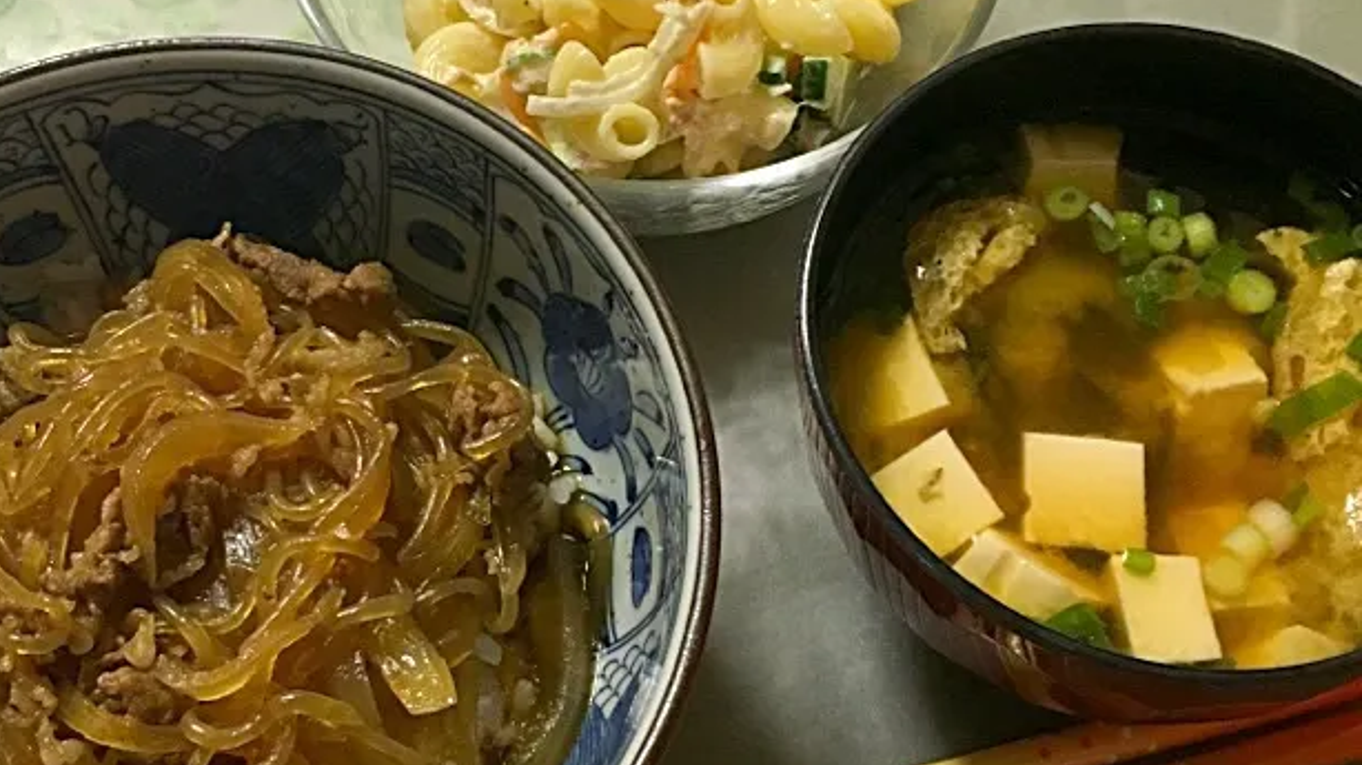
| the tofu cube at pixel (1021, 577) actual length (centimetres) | 2 |
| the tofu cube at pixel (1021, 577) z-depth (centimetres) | 43 |
